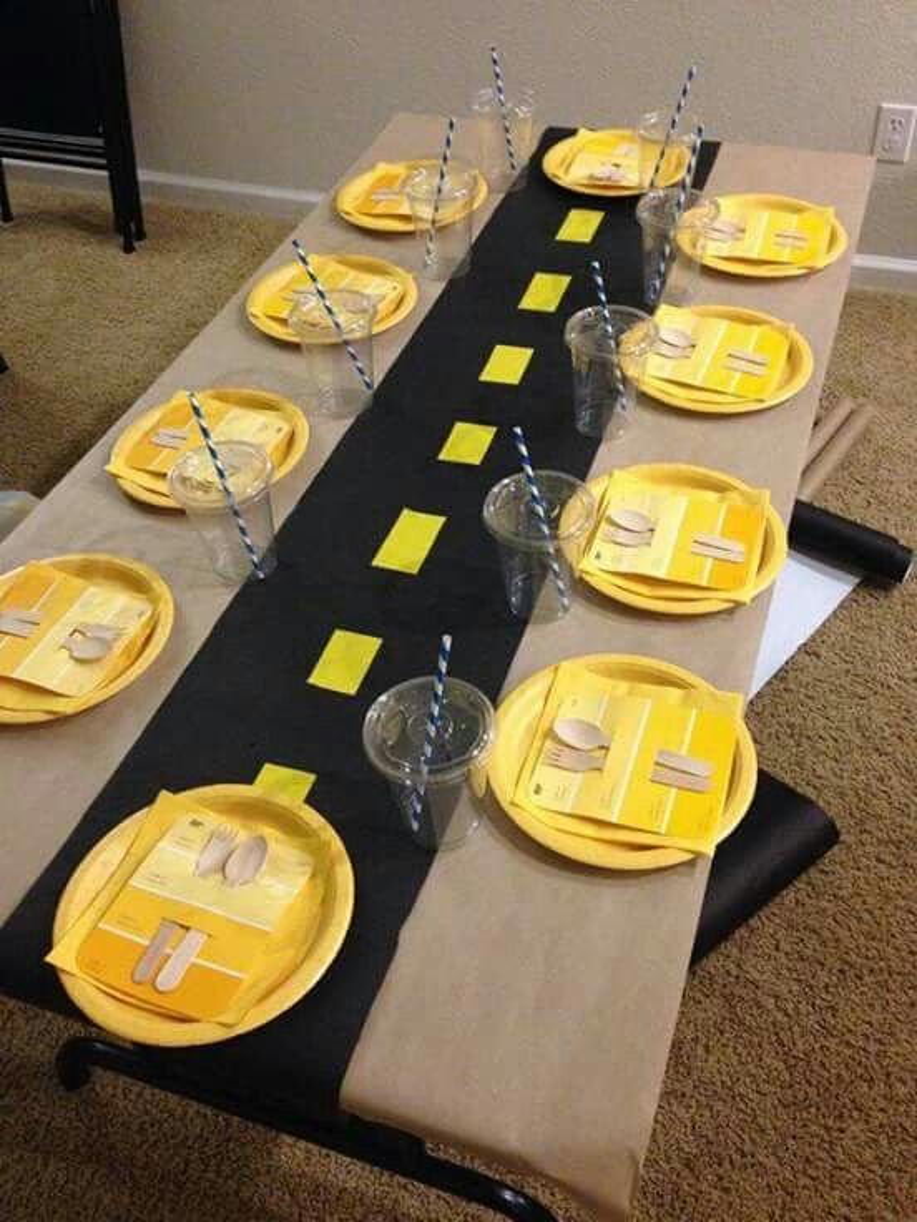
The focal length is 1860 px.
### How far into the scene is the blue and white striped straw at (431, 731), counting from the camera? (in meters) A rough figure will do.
about 1.4 m

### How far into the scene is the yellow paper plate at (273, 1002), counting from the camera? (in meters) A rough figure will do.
about 1.3 m

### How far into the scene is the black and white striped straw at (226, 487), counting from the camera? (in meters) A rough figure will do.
about 1.6 m

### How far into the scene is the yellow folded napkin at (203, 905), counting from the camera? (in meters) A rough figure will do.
about 1.4 m

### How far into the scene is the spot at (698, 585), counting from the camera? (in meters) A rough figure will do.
about 1.6 m

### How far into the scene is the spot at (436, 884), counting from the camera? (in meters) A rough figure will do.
about 1.4 m

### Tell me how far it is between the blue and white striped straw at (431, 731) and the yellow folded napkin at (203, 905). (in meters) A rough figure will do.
about 0.2 m

